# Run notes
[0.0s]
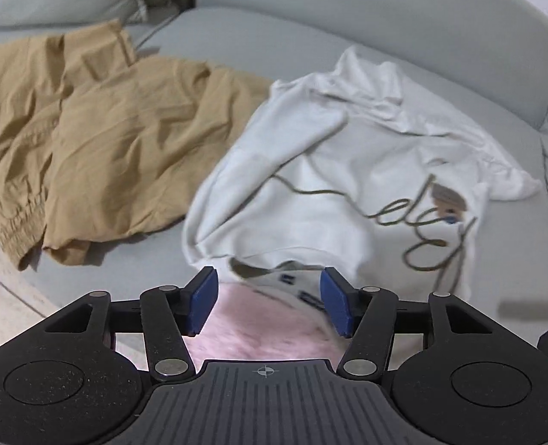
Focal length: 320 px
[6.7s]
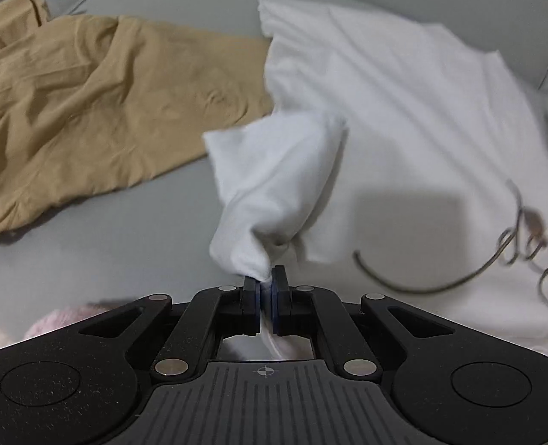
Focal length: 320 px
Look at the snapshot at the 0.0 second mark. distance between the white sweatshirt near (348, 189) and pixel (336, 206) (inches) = 1.6
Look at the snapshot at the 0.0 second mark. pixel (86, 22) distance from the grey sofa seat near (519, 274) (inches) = 33.1
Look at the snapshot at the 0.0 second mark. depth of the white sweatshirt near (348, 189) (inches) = 13.0
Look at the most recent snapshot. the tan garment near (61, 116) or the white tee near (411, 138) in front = tan garment
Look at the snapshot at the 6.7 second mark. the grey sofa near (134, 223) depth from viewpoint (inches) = 7.8
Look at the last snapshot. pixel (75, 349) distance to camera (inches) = 2.4
